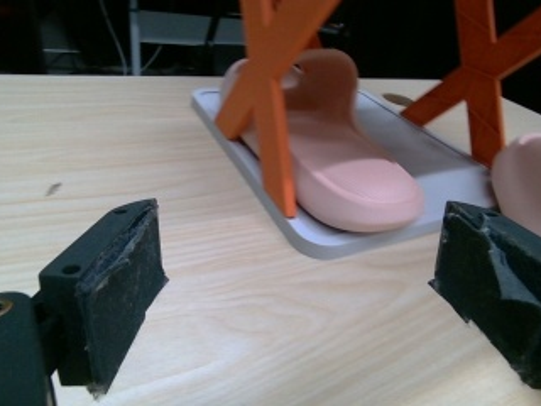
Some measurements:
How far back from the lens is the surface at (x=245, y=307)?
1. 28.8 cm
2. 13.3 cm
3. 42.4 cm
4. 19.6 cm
4
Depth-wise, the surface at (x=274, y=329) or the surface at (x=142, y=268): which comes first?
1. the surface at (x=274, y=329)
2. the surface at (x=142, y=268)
2
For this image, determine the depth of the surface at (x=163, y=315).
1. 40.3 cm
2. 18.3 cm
2
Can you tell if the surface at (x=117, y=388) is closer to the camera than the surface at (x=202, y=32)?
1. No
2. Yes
2
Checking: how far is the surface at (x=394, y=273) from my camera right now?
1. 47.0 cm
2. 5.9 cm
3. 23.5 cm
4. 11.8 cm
3
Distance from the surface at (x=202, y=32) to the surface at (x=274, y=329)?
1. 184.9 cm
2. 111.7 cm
1
